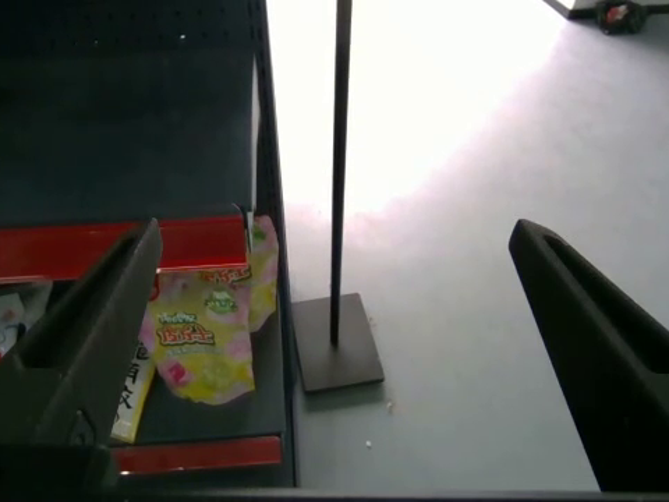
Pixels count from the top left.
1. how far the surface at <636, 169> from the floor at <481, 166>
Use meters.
It comes to 0.565 meters.
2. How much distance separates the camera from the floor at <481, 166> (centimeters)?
It's about 176.7 centimeters away.
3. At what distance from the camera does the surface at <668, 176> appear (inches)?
Approximately 69.6 inches.
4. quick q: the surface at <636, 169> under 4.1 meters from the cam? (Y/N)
Y
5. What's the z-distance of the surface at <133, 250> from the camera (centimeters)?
About 10.4 centimeters from the camera.
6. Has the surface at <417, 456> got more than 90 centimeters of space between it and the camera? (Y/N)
Y
